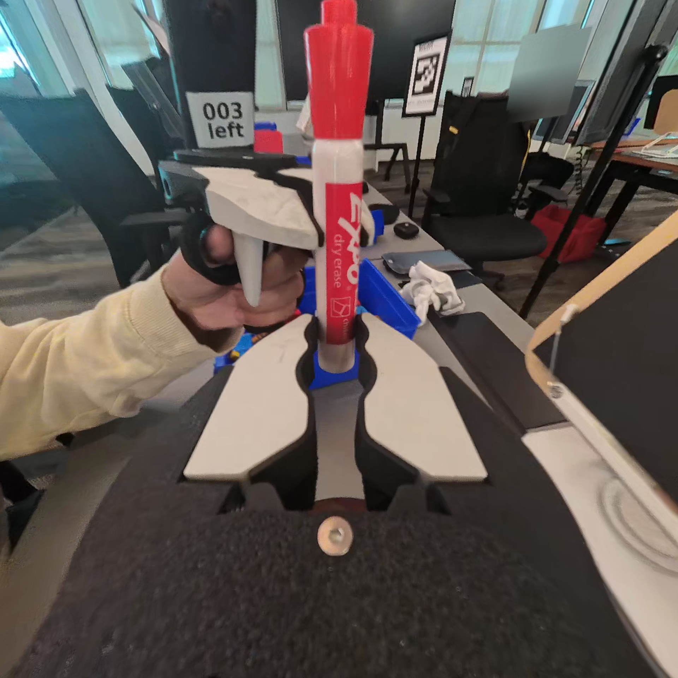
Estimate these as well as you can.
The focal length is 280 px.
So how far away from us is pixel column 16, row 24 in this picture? 298.2 cm
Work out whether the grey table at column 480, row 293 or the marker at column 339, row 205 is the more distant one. the grey table
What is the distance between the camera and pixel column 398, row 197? 336.0 cm
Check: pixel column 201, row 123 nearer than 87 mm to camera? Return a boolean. false
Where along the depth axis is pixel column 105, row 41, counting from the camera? 344.2 cm
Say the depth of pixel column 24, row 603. 26.2 cm
